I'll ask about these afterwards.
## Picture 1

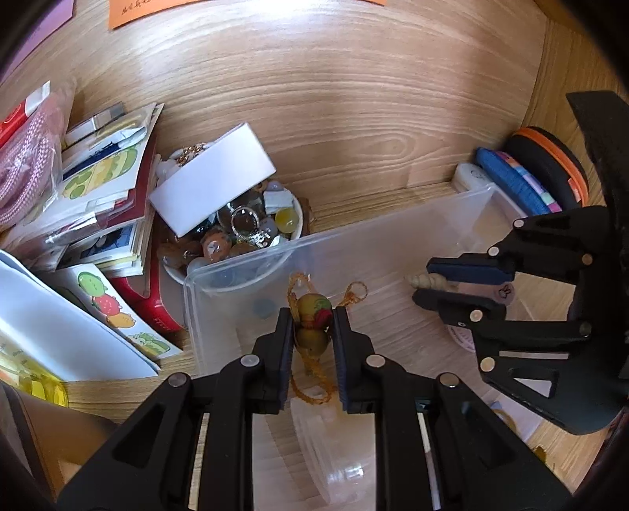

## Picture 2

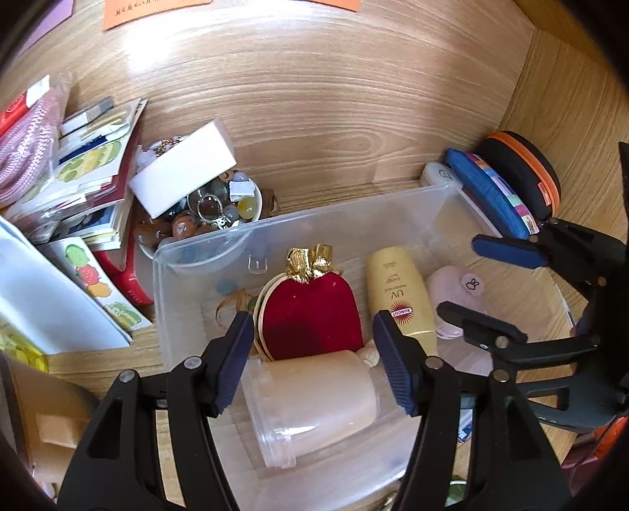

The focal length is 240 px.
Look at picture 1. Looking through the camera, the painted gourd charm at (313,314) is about 112 mm away.
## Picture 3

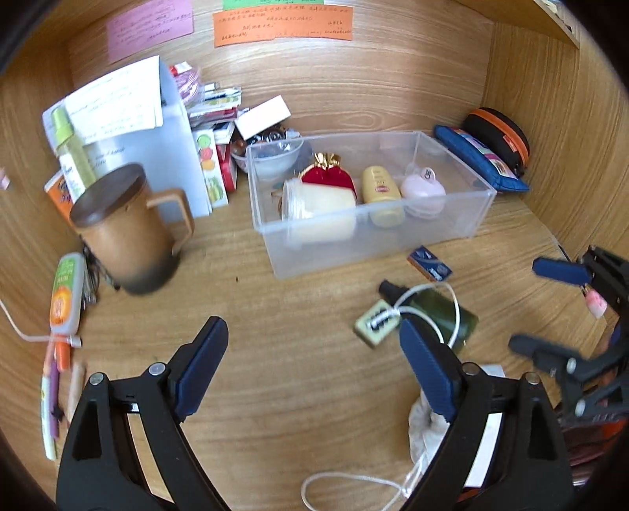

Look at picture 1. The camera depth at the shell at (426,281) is 144 mm.
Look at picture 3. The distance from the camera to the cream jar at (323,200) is 216 mm.
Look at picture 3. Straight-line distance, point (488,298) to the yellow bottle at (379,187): 184 mm.
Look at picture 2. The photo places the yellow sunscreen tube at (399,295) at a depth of 177 mm.
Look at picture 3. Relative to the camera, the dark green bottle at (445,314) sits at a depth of 158 mm.
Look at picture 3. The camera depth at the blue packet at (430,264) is 234 mm.
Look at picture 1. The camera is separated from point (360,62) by 153 mm.
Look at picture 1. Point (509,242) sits 111 mm from the camera.
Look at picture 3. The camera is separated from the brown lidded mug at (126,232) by 161 mm.
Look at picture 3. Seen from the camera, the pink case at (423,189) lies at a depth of 266 mm.
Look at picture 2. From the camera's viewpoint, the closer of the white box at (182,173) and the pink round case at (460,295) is the white box.
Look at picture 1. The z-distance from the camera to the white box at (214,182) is 121 mm.
